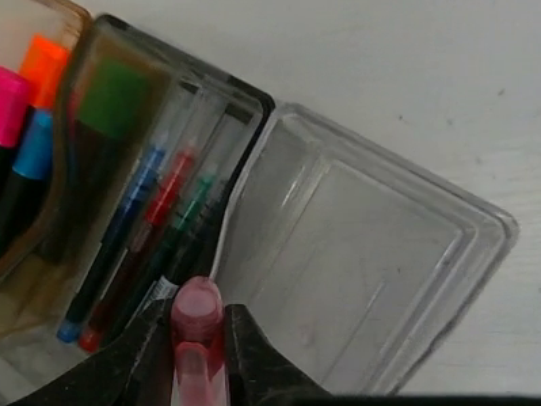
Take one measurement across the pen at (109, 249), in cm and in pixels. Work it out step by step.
Actual size ≈ 14.2 cm
Edge pixels: (66, 341), (189, 84)
Apparent size = √((189 − 66)² + (341 − 84)²) = 285 px
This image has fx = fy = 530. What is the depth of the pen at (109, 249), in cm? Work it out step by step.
Depth = focal length × actual size ÷ apparent size = 530 × 14.2 ÷ 285 = 26.4 cm
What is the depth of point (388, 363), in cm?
22.2
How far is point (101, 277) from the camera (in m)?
0.265
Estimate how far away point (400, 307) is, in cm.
21.9
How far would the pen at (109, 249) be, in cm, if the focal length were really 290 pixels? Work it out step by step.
Depth = focal length × actual size ÷ apparent size = 290 × 14.2 ÷ 285 = 14.4 cm
